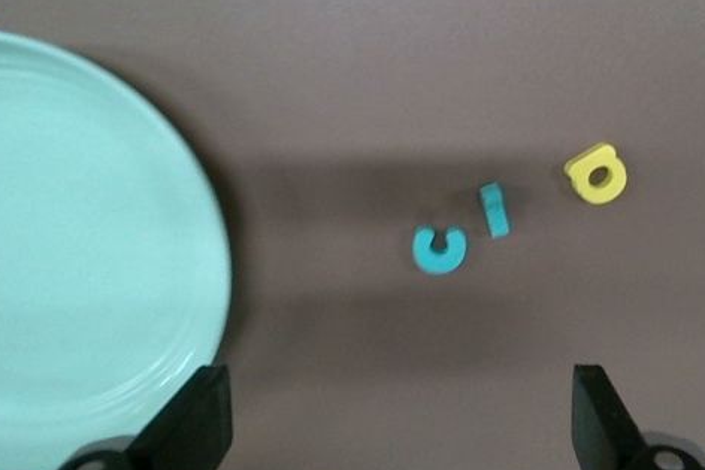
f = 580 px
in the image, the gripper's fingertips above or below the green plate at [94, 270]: below
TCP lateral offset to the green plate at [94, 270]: left: 14.8 centimetres
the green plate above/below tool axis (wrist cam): up: 0.2 centimetres
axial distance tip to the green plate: 10.0 centimetres
